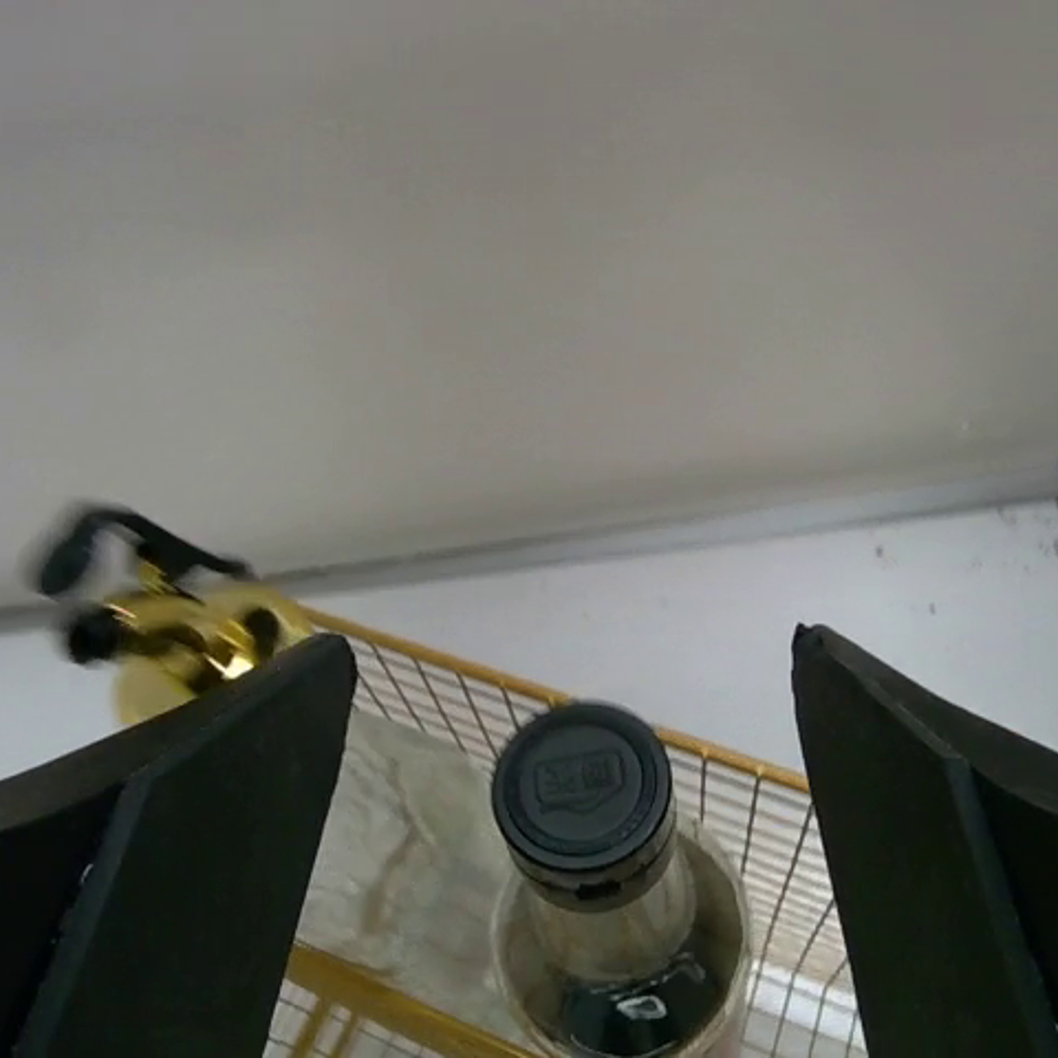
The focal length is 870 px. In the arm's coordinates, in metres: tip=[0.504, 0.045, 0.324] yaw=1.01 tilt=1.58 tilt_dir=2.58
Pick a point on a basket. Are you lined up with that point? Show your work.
Basket: at (329, 992)
Where the gripper would land, going straight down: (664, 1025)
Gap right in the picture ≈ -0.073 m
Gap up in the picture ≈ -0.029 m (measured in the arm's xy plane; from this camera angle, the point appears above the landing spot)
Picture right, in the arm's axes = (cos(yaw), sin(yaw)) = (cos(1.01), sin(1.01)) = (0.532, 0.847)
Picture up, in the arm's axes = (-sin(yaw), cos(yaw)) = (-0.847, 0.532)
Move = gap right × picture right + gap up × picture up = -0.073 × (0.532, 0.847) + (-0.029) × (-0.847, 0.532) = (-0.014, -0.077) m
New position = tip + move = (0.504, 0.045) + (-0.014, -0.077) = (0.490, -0.032) m
Distance to move = √((-0.014)² + (-0.077)²) = 0.078 m
Lined up (within 0.02 m)? 0.078 ≥ 0.02, so no
